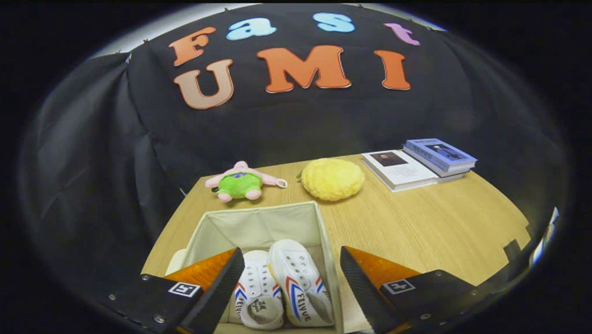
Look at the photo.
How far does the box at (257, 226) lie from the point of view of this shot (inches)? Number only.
9.8
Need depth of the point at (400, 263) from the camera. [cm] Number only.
22.1
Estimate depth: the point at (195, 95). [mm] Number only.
530
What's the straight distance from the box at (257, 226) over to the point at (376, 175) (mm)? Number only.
397
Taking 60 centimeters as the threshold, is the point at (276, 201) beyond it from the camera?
No.
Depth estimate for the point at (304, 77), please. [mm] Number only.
556
